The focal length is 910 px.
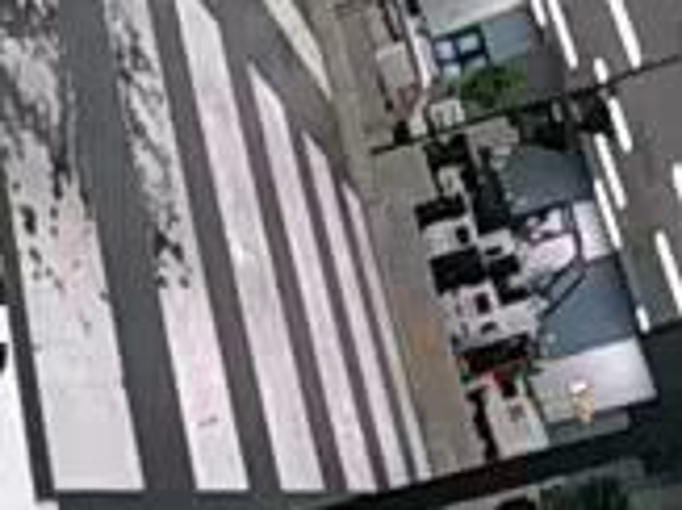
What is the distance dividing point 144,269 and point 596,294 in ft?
23.277

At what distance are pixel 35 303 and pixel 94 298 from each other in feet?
0.925

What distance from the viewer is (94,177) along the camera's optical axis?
8.180 feet

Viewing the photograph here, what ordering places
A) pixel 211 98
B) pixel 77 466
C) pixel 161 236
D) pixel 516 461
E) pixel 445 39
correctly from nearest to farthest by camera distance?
pixel 516 461 < pixel 77 466 < pixel 161 236 < pixel 211 98 < pixel 445 39

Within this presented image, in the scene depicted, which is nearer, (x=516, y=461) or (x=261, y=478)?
(x=516, y=461)

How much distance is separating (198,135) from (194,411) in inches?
49.98

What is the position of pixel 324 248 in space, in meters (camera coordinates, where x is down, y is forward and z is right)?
(-0.030, 5.133, -0.104)

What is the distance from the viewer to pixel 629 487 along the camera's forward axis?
1199.8 cm

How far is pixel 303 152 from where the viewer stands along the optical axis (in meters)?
5.348

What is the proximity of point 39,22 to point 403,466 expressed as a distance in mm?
3820

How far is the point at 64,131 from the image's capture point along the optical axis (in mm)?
2406

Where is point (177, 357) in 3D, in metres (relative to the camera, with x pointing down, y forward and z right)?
(0.306, 2.666, -0.488)

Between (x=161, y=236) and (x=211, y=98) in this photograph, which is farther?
(x=211, y=98)

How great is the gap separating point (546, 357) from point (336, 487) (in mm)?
5627

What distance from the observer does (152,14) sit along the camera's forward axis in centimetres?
345.3

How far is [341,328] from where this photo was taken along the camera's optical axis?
4.903 metres

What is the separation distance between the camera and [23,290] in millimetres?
1952

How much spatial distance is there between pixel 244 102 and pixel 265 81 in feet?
2.220

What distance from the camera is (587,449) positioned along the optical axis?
1389mm

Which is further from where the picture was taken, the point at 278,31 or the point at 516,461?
the point at 278,31

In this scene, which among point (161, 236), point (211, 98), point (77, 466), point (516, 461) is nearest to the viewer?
point (516, 461)

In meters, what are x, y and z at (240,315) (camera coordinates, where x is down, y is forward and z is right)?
(0.226, 3.340, -0.376)

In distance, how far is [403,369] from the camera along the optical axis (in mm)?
6473
